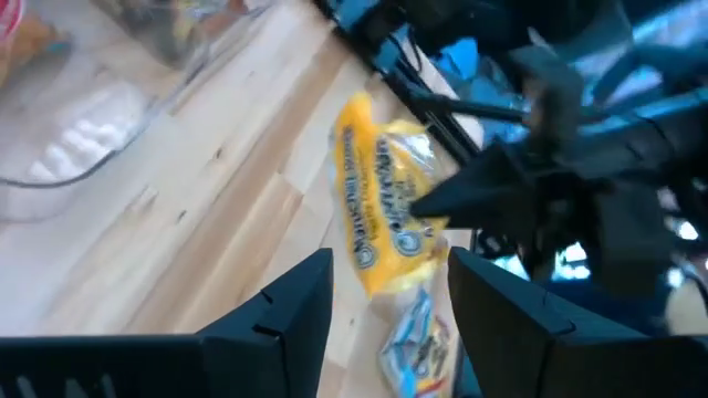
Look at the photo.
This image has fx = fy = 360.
**Question:** I'd like the distance from the camera to pixel column 141, row 296.
**Answer:** 27.7 centimetres.

**Question:** Which is closest to the camera between pixel column 96, row 156 and pixel column 550, row 166?
**Answer:** Pixel column 550, row 166.

**Question:** Quick one: depth of pixel column 374, row 17?
**Answer:** 55.1 centimetres.

**Question:** i need the depth for pixel column 44, row 167
**Answer:** 26.0 centimetres.

